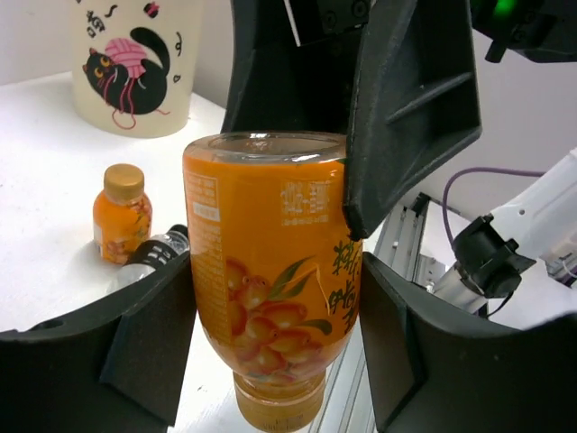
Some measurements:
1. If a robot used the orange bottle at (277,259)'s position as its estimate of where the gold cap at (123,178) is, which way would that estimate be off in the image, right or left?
right
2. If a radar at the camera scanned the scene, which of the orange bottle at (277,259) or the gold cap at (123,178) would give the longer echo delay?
the gold cap
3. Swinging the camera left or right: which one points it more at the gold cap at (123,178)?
left
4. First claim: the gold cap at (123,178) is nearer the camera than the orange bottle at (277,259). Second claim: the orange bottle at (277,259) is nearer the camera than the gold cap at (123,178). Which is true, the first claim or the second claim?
the second claim
